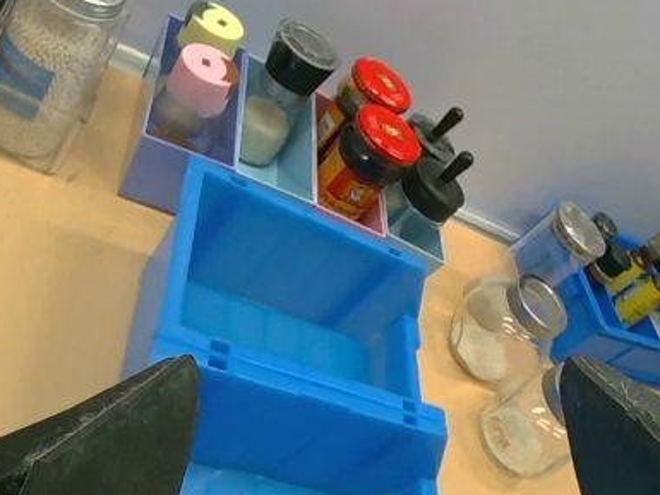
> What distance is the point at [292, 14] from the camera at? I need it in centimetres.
66.1
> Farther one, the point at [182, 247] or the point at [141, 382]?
point at [182, 247]
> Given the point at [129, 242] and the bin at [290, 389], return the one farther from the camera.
point at [129, 242]
